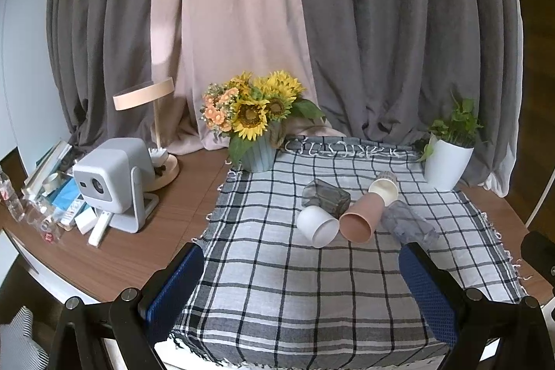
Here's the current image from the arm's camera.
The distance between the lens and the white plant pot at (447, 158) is 56.2 centimeters.
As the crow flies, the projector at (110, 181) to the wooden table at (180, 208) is 20.6 centimeters.
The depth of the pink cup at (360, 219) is 45.7 centimeters.
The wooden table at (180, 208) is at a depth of 53.7 centimeters.
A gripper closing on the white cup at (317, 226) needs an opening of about 6.2 centimeters.
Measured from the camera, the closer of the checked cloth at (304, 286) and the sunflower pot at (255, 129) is the checked cloth.
